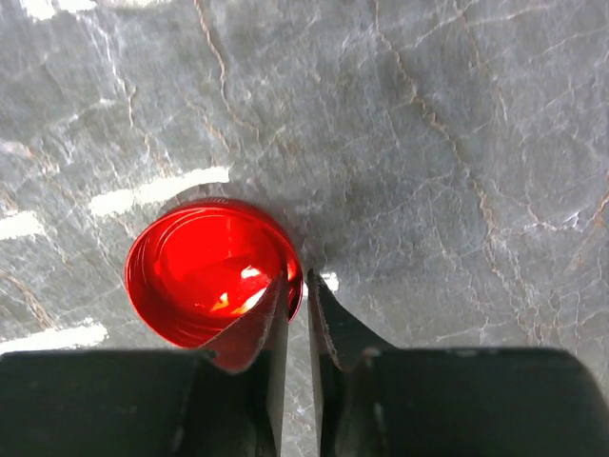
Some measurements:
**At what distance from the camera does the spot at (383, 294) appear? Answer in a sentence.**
Its depth is about 15.9 cm.

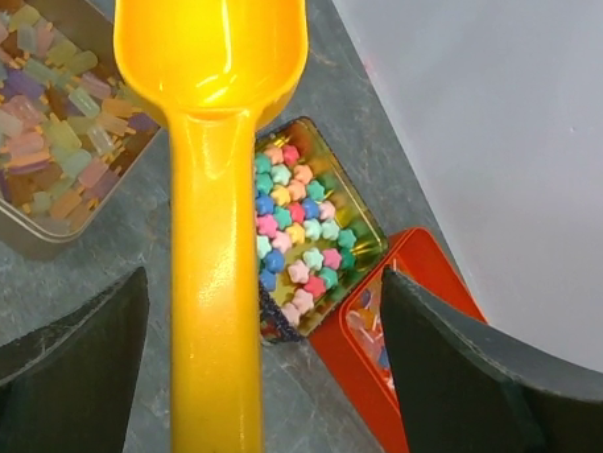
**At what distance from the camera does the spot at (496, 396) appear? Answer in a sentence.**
Its depth is about 7.7 cm.

